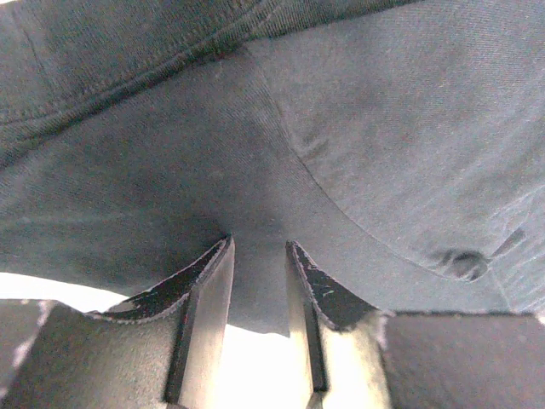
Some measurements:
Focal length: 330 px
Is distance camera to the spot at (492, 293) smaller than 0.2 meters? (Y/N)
N.
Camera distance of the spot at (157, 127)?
10.9 centimeters.
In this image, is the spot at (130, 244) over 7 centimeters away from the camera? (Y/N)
Y.
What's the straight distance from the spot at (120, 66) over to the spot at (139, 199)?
4.7 centimeters.
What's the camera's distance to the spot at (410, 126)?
14.4 centimeters.
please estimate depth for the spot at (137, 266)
13.8 centimeters.
